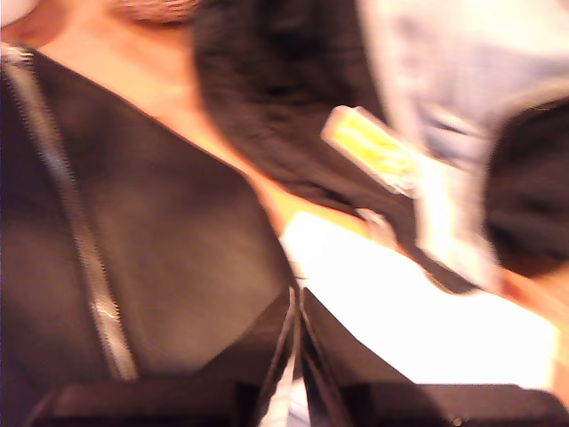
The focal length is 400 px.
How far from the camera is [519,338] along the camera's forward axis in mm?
295

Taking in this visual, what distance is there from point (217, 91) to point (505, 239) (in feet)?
0.936

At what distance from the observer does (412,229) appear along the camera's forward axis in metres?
0.324

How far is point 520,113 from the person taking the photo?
30.0 centimetres

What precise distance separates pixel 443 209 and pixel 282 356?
27.3 cm

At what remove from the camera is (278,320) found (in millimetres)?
105

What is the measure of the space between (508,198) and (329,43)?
0.203m

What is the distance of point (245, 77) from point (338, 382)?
354 millimetres

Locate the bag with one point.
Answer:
(188, 258)

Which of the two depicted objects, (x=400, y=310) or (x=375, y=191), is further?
(x=375, y=191)

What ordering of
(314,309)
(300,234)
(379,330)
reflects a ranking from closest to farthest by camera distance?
(314,309)
(379,330)
(300,234)

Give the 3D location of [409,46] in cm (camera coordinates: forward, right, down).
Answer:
(33.2, 9.8, -13.9)

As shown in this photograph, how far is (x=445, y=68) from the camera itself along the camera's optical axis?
0.320 m

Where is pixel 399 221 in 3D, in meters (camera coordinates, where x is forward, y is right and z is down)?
(0.322, 0.087, 0.005)

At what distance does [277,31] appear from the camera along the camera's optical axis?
0.375 meters

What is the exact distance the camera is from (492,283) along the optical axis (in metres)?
0.299

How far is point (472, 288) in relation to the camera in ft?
0.986

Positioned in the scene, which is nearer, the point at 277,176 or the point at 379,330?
the point at 379,330
